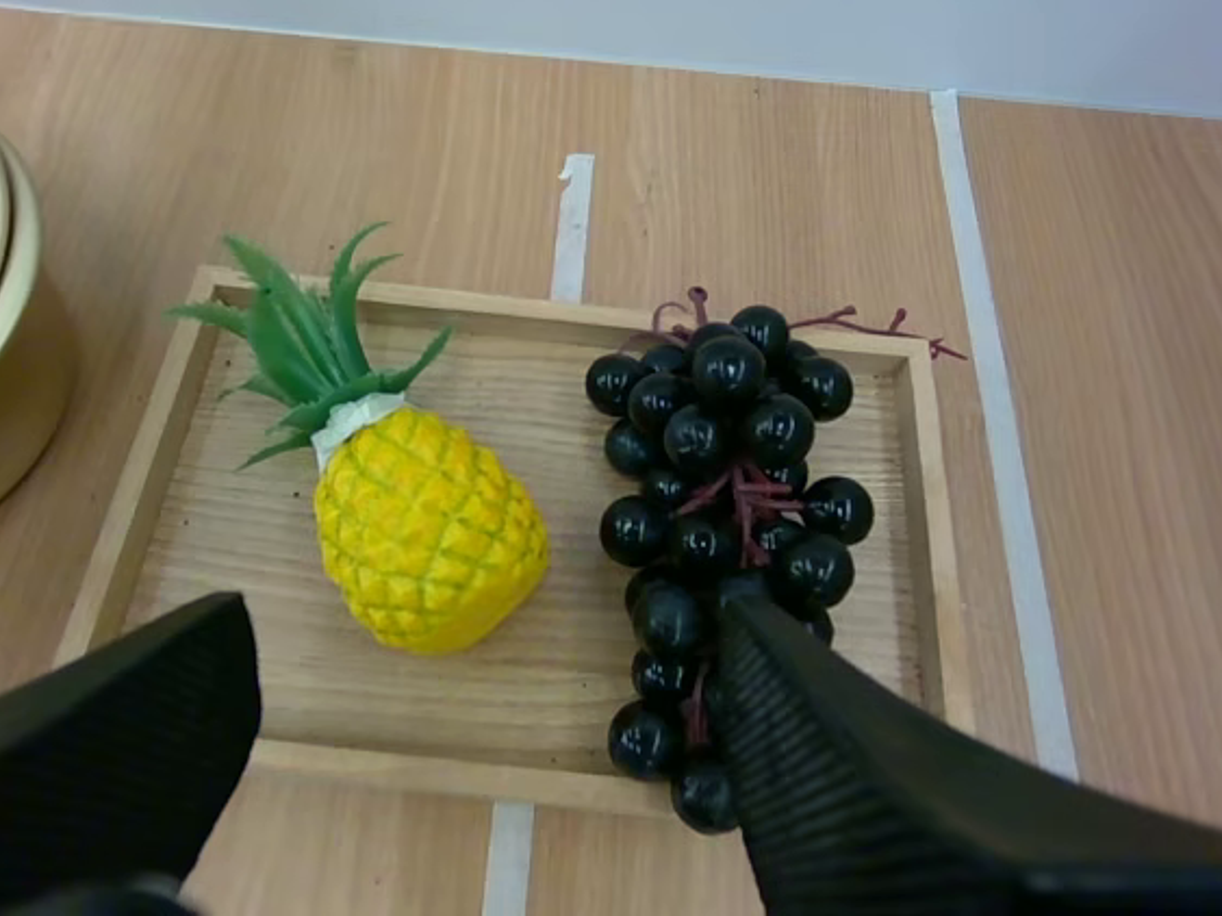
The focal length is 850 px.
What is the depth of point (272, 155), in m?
0.353
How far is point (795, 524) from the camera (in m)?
0.240
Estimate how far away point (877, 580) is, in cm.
27.2
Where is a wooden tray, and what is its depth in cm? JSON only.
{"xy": [502, 721], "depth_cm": 24.7}
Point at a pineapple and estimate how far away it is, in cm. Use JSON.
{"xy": [435, 537], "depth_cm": 21.3}
